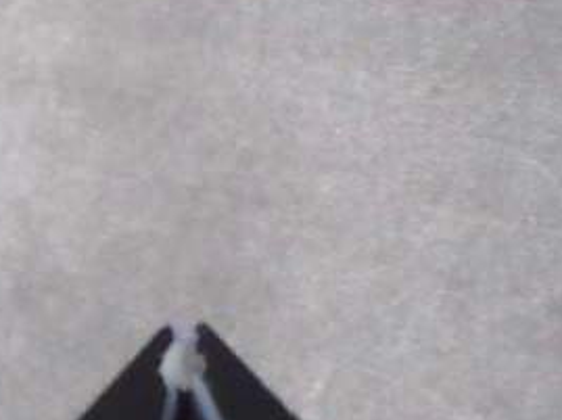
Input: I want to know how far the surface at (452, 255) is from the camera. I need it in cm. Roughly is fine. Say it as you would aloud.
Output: twenty-seven centimetres
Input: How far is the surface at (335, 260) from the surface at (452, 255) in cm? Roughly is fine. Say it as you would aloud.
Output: three centimetres
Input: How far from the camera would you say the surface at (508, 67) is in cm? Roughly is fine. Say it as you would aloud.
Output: twenty-eight centimetres
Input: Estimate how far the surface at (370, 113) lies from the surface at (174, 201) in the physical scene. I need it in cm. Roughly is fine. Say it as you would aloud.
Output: seven centimetres
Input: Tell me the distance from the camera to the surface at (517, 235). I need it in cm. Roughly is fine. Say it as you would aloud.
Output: twenty-six centimetres
